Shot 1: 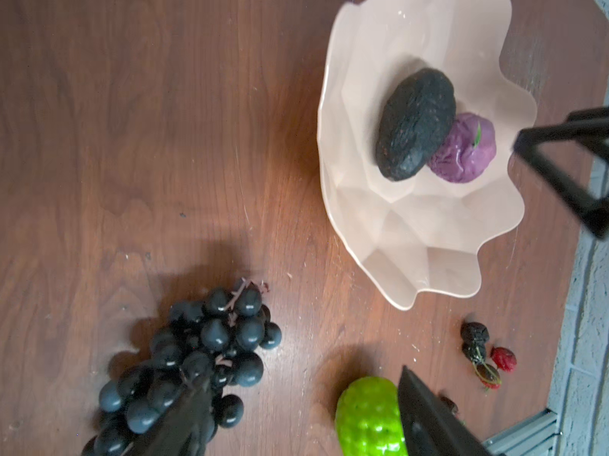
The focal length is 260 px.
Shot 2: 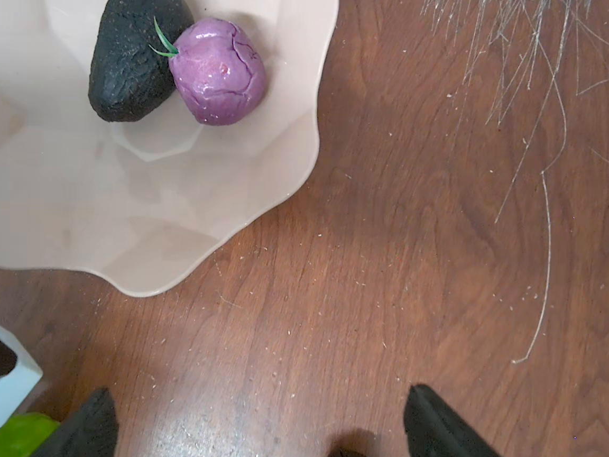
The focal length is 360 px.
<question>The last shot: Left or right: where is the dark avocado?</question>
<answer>left</answer>
